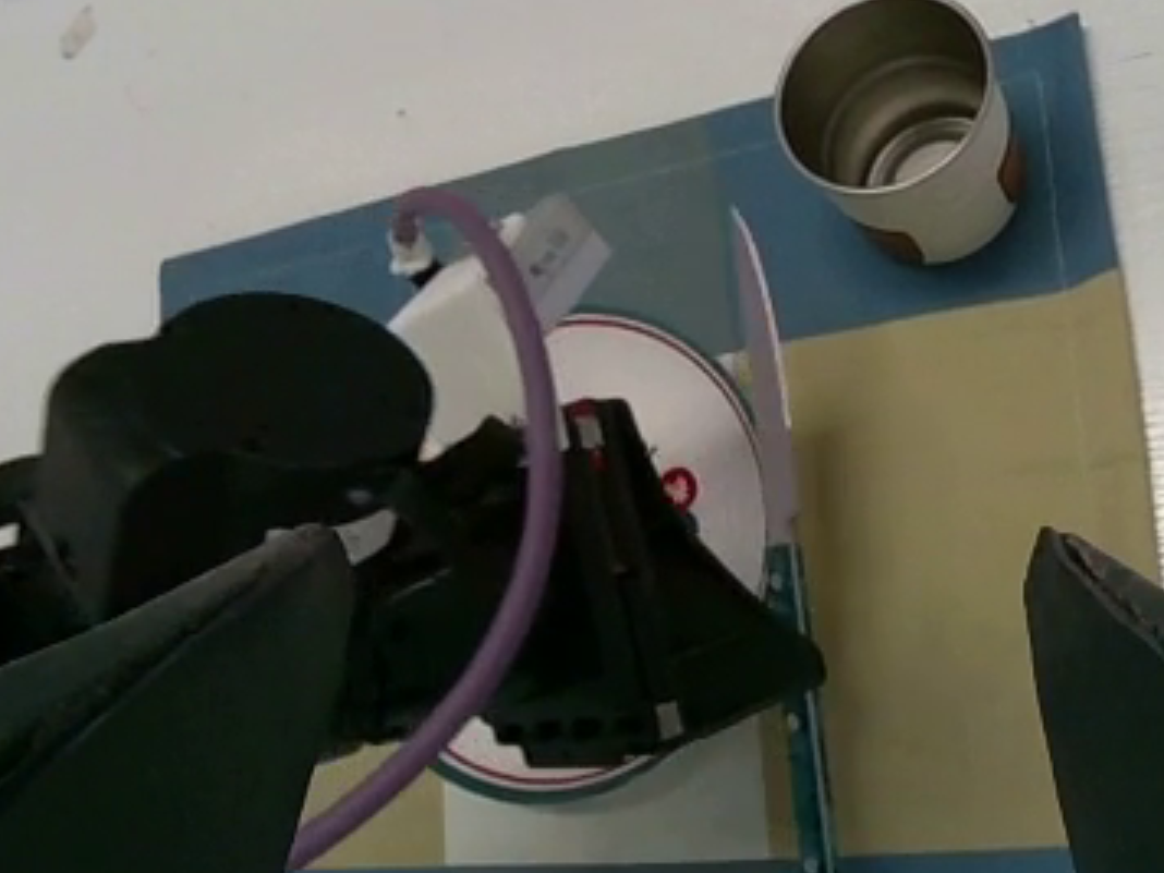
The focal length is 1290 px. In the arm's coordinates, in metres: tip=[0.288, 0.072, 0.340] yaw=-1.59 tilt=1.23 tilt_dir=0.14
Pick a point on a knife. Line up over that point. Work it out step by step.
Knife: at (809, 707)
Going straight down, the gripper lands at: (1107, 740)
Offset right in the picture ≈ -0.092 m
Offset up in the picture ≈ 0.010 m
Picture right, in the arm's axes = (cos(yaw), sin(yaw)) = (cos(-1.59), sin(-1.59)) = (-0.019, -1.000)
Picture up, in the arm's axes = (-sin(yaw), cos(yaw)) = (1.000, -0.019)
Move = offset right · picture right + offset up · picture up = -0.092 · (-0.019, -1.000) + 0.010 · (1.000, -0.019) = (0.012, 0.092) m
Target = tip + move = (0.288, 0.072) + (0.012, 0.092) = (0.300, 0.164) m
Length of the move = √(0.012² + 0.092²) = 0.093 m
Lined up before the move (within 0.02 m)? 0.093 ≥ 0.02, so no
